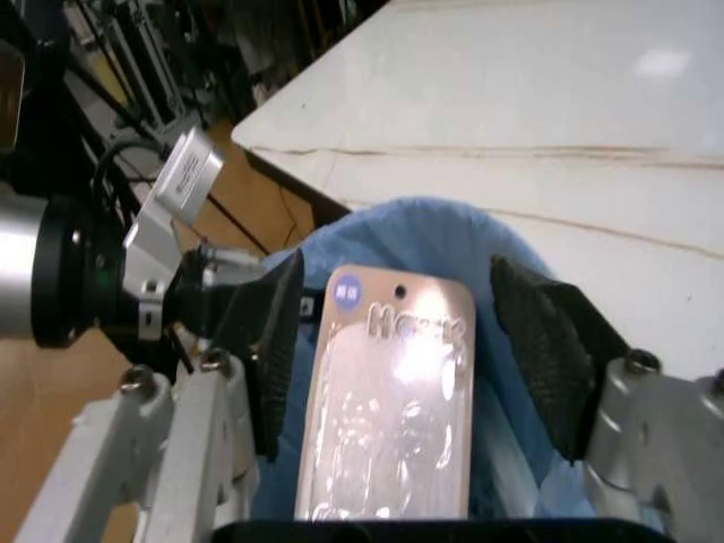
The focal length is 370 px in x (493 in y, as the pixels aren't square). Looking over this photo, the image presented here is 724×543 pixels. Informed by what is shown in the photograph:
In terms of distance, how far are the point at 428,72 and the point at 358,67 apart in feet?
0.43

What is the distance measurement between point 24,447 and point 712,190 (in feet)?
6.46

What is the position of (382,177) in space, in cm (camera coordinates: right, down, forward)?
(2.7, -7.8, 39.9)

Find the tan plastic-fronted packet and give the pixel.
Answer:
(390, 408)

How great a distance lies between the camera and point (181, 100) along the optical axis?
2.53 metres

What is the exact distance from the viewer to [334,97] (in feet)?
1.78

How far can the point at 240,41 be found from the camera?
182.3cm

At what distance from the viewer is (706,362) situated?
0.684 feet

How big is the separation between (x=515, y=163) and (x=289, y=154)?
282 millimetres

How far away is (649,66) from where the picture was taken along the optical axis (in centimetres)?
37.7

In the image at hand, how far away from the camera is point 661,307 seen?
0.23 m

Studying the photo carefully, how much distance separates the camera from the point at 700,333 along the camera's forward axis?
218mm

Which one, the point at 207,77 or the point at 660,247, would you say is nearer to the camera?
the point at 660,247

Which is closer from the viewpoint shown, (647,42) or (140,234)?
(140,234)

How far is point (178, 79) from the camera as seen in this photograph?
2.39 m

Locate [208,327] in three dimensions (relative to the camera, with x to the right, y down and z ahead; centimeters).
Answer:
(-8.7, 2.4, 21.1)

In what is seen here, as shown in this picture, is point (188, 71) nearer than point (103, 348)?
No

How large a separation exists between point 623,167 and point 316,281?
0.27m
